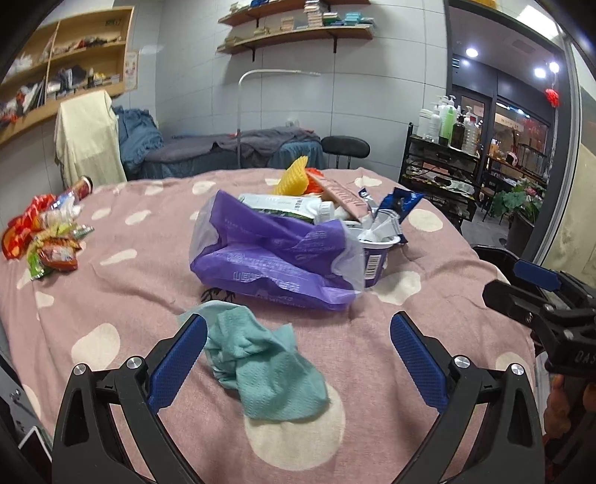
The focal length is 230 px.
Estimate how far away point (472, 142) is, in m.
0.689
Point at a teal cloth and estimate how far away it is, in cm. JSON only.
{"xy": [253, 360], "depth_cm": 12.8}
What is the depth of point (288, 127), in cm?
129.3
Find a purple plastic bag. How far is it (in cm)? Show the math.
Location: (243, 251)
Edge pixels: (268, 299), (289, 217)
Apparent span = sqrt((289 - 268)^2 + (299 - 217)^2) = 85 px
Physical span ≈ 7.3 cm
Depth = focal length * physical span / apparent span = 230 * 7.3 / 85 = 19.8 cm
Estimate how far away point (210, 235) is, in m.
0.201
